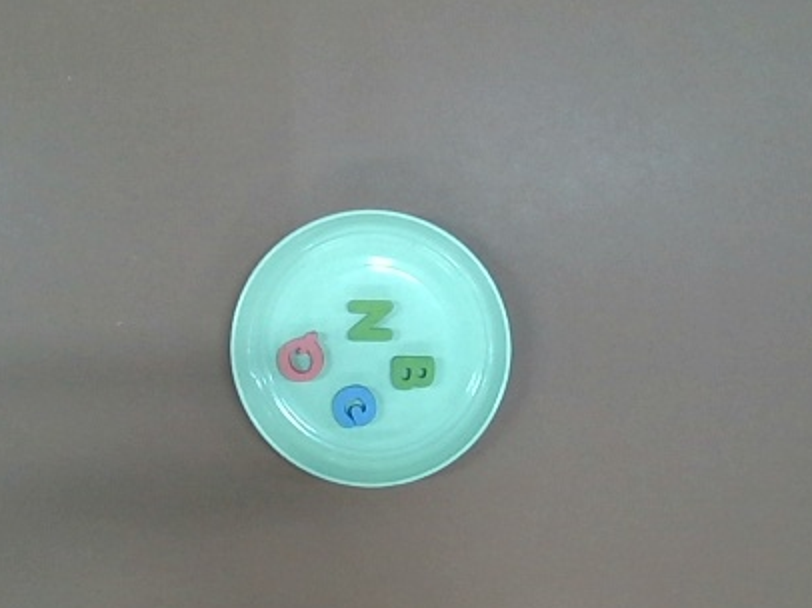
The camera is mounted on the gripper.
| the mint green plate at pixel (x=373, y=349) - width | 20 centimetres |
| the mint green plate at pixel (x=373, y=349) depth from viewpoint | 57 centimetres |
